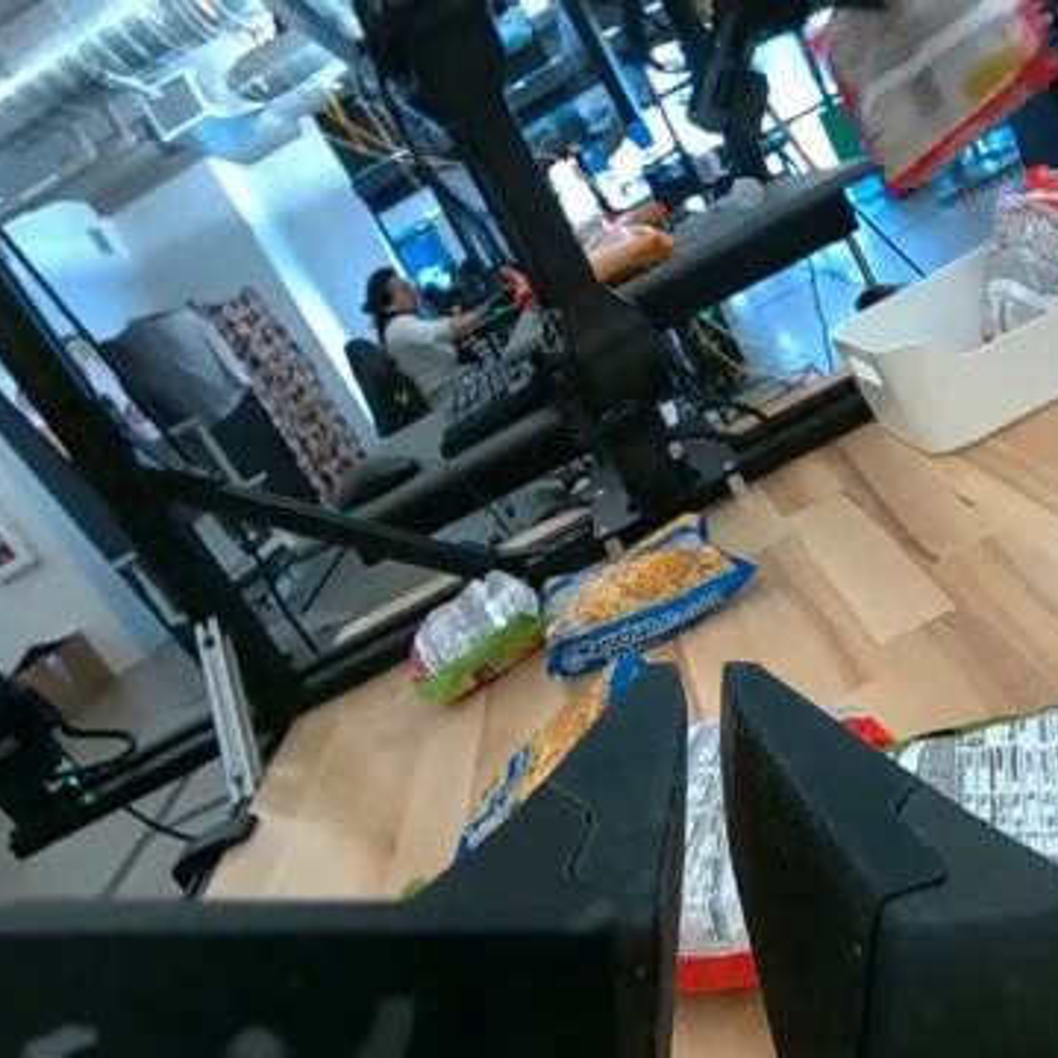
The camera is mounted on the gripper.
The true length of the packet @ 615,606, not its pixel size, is 12.3 centimetres.
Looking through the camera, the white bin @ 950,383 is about 59.6 centimetres away.
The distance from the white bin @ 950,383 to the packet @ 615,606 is 25.2 centimetres.
